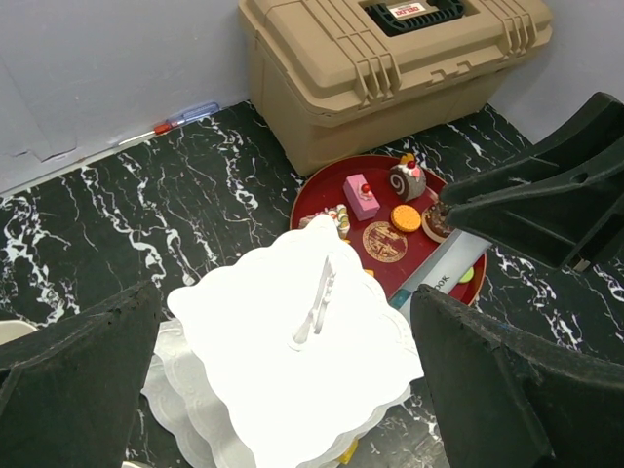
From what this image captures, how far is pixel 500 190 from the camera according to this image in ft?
0.931

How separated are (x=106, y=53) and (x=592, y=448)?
2.160 feet

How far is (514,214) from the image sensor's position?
282 millimetres

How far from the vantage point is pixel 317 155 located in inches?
25.21

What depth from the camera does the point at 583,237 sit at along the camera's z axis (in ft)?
0.898

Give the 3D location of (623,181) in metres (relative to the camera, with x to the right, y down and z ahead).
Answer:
(0.180, -0.030, 0.251)

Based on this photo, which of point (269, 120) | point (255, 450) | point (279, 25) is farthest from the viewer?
point (269, 120)

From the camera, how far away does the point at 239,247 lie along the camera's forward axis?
0.619 meters

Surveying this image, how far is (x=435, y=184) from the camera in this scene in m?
0.716

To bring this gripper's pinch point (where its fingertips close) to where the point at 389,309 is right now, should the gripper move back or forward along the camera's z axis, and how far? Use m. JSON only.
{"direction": "forward", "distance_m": 0.178}

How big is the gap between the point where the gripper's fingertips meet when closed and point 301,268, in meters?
0.182

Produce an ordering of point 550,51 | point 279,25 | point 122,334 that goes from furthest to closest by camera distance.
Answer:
point 550,51
point 279,25
point 122,334

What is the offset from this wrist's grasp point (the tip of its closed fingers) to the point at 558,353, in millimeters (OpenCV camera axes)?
(60, 5, -62)

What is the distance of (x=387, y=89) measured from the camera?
549 millimetres

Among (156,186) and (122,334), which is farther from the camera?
(156,186)

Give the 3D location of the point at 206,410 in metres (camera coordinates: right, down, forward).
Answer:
(-0.096, 0.160, 0.373)

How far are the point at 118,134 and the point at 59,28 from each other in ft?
0.624

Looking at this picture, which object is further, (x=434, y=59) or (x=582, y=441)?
(x=434, y=59)

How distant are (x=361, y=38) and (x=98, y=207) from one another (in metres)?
0.440

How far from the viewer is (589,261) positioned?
0.280m

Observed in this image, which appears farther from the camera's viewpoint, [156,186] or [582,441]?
[156,186]

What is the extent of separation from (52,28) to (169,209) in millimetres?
271

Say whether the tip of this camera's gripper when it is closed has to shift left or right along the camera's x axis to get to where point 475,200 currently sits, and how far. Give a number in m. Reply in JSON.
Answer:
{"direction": "right", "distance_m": 0.119}

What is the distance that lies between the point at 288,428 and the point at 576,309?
0.578 meters

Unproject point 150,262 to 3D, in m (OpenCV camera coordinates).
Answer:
(-0.228, 0.041, 0.583)

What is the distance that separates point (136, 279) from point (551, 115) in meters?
0.777

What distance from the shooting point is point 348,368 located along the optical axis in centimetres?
30.0
